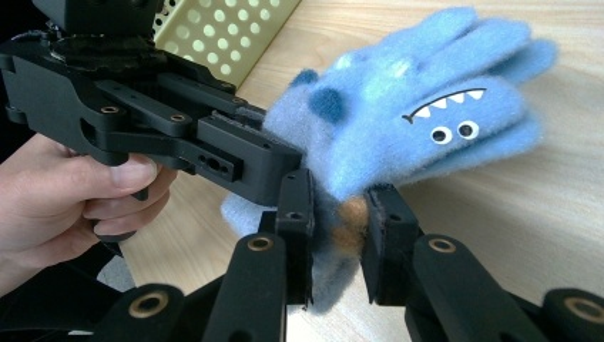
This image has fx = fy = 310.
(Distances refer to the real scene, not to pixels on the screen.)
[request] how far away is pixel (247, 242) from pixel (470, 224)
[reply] 11.2cm
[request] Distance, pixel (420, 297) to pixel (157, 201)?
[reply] 16.9cm
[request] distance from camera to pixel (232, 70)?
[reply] 27.8cm
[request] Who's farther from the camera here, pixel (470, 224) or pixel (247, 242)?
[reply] Pixel (470, 224)
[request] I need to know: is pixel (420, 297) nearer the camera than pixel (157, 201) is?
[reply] Yes
